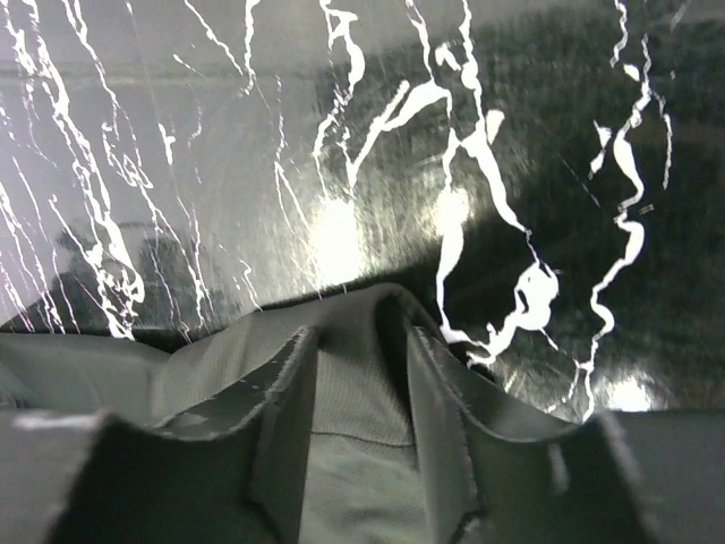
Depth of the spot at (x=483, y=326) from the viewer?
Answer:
13.9 cm.
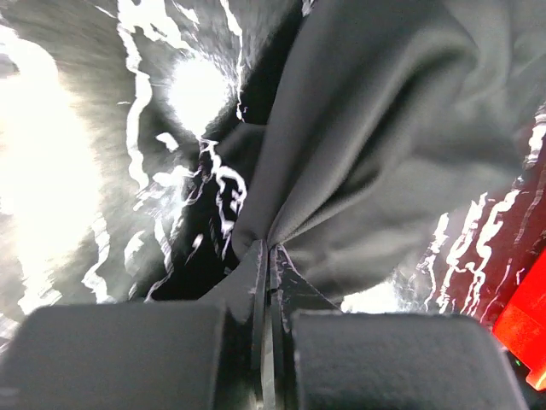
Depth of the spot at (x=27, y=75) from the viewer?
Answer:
14.6 cm.
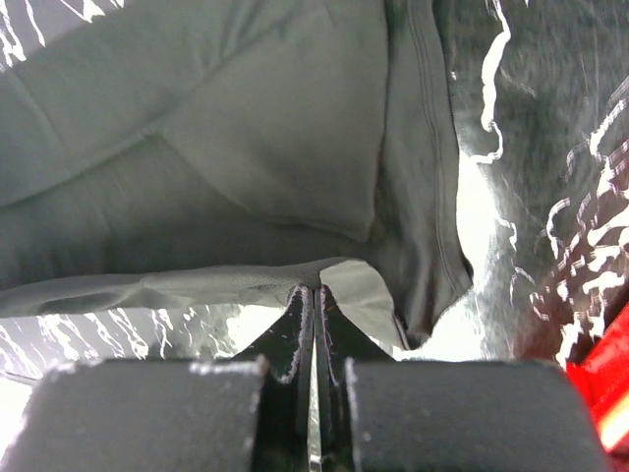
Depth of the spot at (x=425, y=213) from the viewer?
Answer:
26.4 cm.
